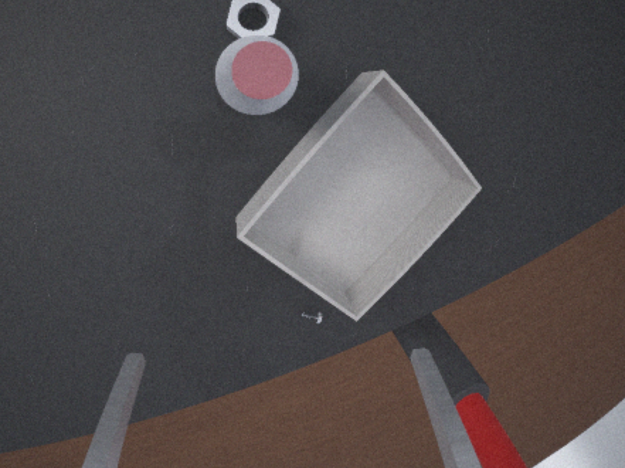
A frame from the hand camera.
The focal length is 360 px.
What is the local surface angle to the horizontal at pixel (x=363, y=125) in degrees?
About 0 deg.
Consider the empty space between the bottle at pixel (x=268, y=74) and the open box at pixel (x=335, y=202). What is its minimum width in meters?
About 0.043 m.
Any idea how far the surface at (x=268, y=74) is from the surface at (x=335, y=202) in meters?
About 0.186 m.
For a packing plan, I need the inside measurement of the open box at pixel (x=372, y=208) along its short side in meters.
About 0.137 m.
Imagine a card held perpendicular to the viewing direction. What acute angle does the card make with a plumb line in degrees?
About 65 deg.
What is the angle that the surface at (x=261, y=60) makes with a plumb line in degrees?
About 90 deg.
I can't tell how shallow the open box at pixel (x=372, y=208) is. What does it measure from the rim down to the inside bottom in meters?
About 0.046 m.
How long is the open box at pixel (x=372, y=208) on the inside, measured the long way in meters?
About 0.169 m.
